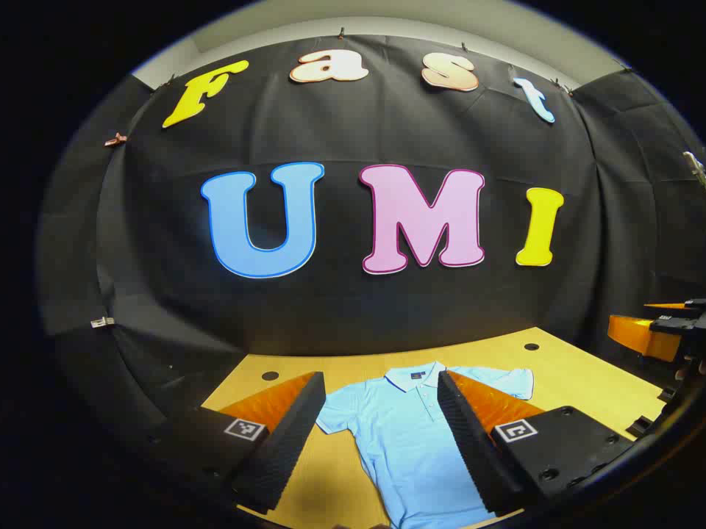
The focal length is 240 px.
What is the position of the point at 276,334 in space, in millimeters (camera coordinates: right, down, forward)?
(-242, 241, 669)

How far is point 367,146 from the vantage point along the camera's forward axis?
1.660 feet

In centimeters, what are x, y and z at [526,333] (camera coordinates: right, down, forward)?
(60.7, 28.3, 63.6)

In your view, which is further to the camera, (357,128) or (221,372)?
(221,372)

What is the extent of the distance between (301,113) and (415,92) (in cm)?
30.7

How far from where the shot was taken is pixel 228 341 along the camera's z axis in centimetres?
67.2

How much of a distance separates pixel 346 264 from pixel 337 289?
3.23 inches

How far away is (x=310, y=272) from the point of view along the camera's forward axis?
597 mm

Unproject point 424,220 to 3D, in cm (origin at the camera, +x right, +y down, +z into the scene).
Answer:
(17.8, -12.9, 56.2)

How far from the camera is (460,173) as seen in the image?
52.6 cm

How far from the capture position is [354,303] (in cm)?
63.4

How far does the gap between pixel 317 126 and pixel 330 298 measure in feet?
1.68

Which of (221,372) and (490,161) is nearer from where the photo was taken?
(490,161)

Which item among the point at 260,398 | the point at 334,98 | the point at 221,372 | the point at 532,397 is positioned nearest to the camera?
the point at 260,398

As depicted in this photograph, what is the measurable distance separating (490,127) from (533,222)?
35.4 cm

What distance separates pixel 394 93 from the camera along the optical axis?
455mm

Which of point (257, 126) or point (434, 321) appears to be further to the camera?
point (434, 321)

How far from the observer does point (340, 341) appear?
0.68 m

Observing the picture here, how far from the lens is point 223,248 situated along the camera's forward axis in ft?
1.81

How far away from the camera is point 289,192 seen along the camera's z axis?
529 mm

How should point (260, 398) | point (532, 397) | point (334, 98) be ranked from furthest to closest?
point (334, 98) > point (532, 397) > point (260, 398)

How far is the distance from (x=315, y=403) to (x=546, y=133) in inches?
36.61

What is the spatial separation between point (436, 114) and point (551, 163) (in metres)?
0.42
